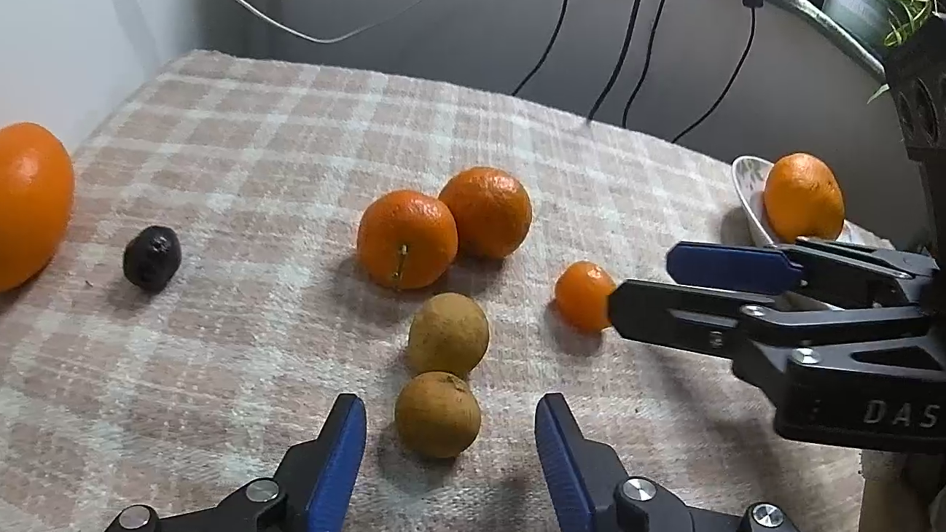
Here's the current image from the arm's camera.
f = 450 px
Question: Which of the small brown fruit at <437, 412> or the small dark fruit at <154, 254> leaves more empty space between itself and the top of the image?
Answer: the small brown fruit

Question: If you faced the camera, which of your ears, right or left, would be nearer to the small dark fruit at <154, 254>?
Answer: right

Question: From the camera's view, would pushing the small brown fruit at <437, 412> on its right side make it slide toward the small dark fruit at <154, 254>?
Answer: yes

